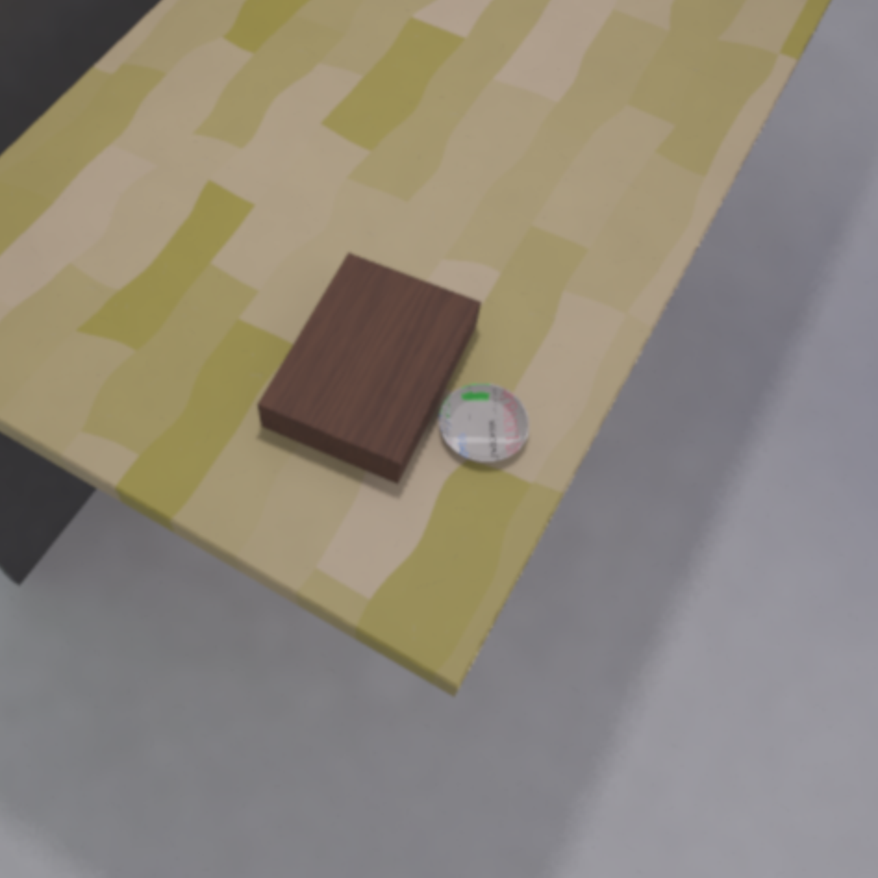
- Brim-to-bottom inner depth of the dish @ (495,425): 0.009 m
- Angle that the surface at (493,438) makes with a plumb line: 90 deg
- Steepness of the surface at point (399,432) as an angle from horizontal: 0 deg
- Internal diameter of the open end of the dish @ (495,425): 0.069 m
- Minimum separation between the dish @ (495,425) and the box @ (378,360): 0.005 m
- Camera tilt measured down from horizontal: 61 deg
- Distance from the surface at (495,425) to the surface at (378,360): 0.108 m
